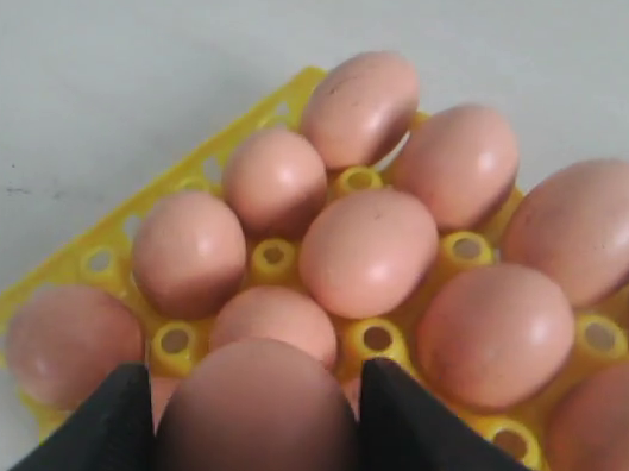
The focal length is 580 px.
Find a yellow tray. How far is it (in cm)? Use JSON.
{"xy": [96, 259], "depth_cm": 22.8}
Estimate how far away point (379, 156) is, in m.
0.23
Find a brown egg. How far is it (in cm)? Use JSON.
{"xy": [257, 456], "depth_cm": 9.8}
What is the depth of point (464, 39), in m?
0.34
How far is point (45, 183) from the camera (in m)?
0.31
